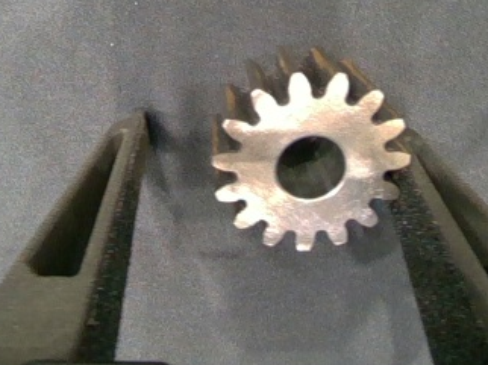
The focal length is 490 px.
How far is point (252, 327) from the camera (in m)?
0.16
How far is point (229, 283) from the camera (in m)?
0.15
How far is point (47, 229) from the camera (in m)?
0.08
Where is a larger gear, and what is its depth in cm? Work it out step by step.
Pixel: (320, 120)
Endpoints: (214, 167), (397, 135)
Size in pixels = sqrt((397 - 214)**2 + (167 - 135)**2) = 186 px
Real size ~ 4.0 cm
Distance from the camera = focal length * real size / size in pixels = 490 * 4.0 / 186 = 10.5 cm
